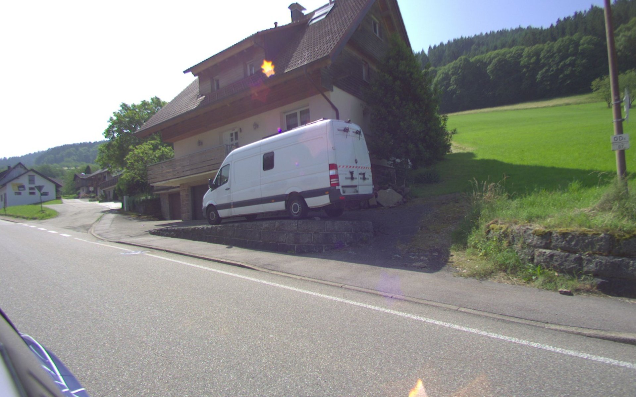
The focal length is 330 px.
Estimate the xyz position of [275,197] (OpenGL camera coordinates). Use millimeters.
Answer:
(-1111, -6, -9858)

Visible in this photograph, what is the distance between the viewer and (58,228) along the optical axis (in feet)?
74.8

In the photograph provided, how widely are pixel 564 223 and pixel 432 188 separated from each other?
8.46m

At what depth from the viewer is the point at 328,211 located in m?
10.5

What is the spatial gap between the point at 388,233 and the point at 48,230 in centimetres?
2262

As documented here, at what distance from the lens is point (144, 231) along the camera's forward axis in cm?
1643

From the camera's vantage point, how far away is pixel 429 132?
1425cm

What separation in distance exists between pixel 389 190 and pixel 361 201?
273 centimetres

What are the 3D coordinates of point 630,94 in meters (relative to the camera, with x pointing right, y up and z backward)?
(4.82, 1.52, -5.01)

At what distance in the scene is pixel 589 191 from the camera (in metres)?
7.78

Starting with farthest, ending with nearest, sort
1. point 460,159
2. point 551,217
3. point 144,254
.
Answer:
1. point 460,159
2. point 144,254
3. point 551,217

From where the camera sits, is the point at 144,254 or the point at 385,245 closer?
the point at 385,245

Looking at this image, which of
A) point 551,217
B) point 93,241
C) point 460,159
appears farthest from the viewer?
point 460,159

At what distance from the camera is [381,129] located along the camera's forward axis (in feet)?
47.6

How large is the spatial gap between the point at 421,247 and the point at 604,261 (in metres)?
3.38

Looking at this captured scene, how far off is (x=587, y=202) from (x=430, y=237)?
126 inches

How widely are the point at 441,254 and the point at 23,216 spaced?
4627 cm

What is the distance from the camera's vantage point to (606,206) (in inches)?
211

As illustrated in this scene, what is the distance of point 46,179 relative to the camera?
2994 inches

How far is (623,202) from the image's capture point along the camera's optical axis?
5097 millimetres

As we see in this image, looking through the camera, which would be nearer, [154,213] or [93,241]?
[93,241]

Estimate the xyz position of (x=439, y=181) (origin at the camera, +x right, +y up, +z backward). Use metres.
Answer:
(5.77, 0.73, -15.10)

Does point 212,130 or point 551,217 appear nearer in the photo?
point 551,217
